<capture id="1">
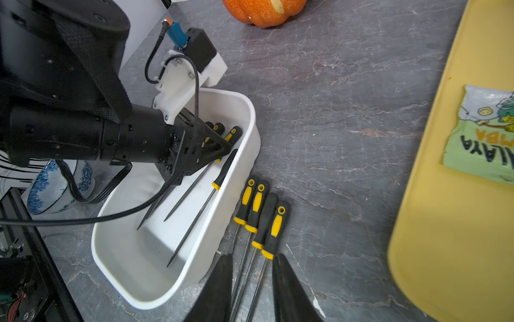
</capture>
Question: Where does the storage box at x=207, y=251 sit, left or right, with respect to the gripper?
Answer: left

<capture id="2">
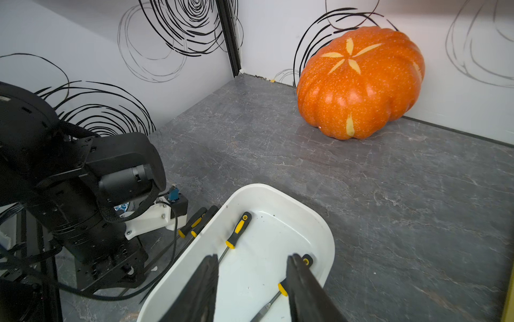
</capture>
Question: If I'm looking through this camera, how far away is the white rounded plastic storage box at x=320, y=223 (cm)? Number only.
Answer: 24.1

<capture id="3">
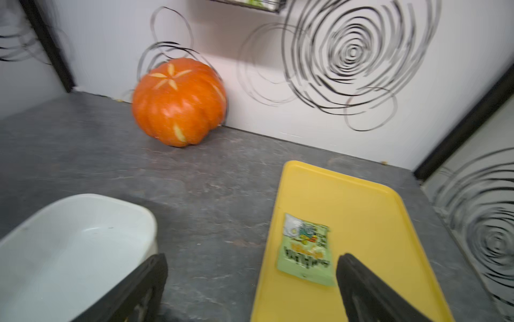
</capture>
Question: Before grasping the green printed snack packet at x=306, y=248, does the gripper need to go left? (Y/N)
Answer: N

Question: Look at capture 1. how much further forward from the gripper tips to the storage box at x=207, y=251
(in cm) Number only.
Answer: 7.1

